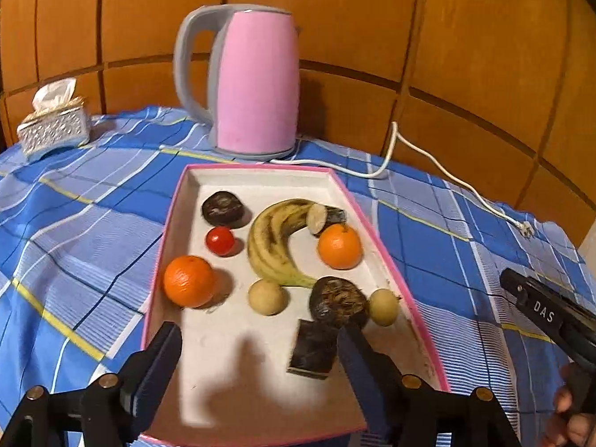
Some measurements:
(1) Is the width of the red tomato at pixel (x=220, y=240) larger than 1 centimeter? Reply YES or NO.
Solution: YES
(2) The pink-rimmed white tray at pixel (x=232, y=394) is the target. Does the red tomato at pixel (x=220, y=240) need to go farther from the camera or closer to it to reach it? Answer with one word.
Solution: closer
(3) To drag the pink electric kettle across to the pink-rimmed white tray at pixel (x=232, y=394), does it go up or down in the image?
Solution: down
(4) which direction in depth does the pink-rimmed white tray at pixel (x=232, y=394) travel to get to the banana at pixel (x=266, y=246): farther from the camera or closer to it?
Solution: farther
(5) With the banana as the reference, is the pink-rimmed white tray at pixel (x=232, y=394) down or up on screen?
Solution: down
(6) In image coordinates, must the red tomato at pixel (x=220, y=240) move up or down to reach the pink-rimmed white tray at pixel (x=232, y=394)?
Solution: down
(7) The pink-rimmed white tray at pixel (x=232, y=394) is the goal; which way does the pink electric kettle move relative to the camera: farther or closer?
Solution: closer
